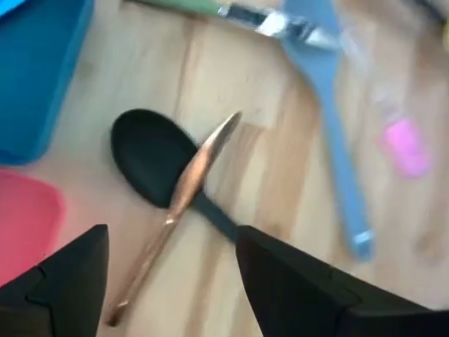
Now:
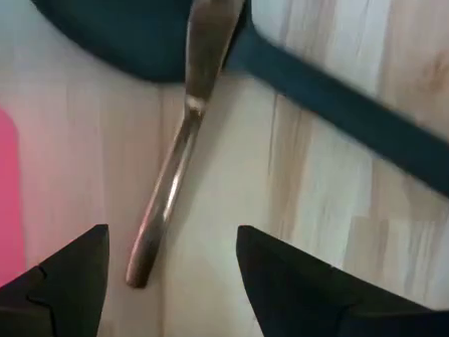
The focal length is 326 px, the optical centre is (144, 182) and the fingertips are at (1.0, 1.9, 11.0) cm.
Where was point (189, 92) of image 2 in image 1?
[170, 214]
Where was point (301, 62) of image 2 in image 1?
[222, 212]
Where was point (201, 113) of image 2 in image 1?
[174, 225]
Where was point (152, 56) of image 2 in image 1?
[157, 192]
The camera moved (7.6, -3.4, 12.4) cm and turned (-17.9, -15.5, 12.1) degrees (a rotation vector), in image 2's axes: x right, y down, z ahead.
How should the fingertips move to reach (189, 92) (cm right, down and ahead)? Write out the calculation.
Same point in image 1: (170, 214)
Lens distortion: small
Without the rotation = (170, 214) rotated by (17.9, 15.5, -12.1) degrees = (260, 93)
Disparity in x = 260 - 189 = 71 px
Pixels from centre = 260 - 144 = 116 px
Depth = (focal length × move right - pixels from centre × move ahead) / disparity = (326 × 7.6 - 116 × 12.4) / 71 = (2477.6 - 1438.4) / 71 = 1039.2 / 71 = 14.6 cm
Right of the camera = (x - centre x) × depth / focal length = (189 - 144) × 14.6 / 326 = 2.0 cm
Down from the camera = (y - centre y) × depth / focal length = (92 - 182) × 14.6 / 326 = -4.0 cm
From the fingertips = (right, down, depth) - fingertips = (2.0, -4.0, 14.6) - (1.0, 1.9, 11.0) = (1.0, -5.9, 3.6) cm
Between the fingers? no
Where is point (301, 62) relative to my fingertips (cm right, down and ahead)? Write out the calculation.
Same point in image 1: (222, 212)
Lens distortion: small
Without the rotation = (222, 212) rotated by (17.9, 15.5, -12.1) degrees = (322, 76)
Disparity in x = 322 - 301 = 21 px
Pixels from centre = 322 - 144 = 178 px
Depth = (focal length × move right - pixels from centre × move ahead) / disparity = (326 × 7.6 - 178 × 12.4) / 21 = (2477.6 - 2207.2) / 21 = 270.4 / 21 = 12.9 cm
Right of the camera = (x - centre x) × depth / focal length = (301 - 144) × 12.9 / 326 = 6.2 cm
Down from the camera = (y - centre y) × depth / focal length = (62 - 182) × 12.9 / 326 = -4.7 cm
From the fingertips = (right, down, depth) - fingertips = (6.2, -4.7, 12.9) - (1.0, 1.9, 11.0) = (5.2, -6.6, 1.9) cm
Between the fingers? no
